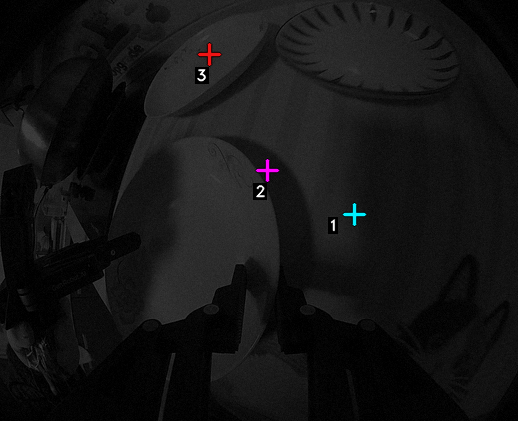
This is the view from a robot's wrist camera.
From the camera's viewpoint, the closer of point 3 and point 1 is point 1.
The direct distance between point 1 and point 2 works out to 2.6 in.
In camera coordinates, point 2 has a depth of 5.3 in.
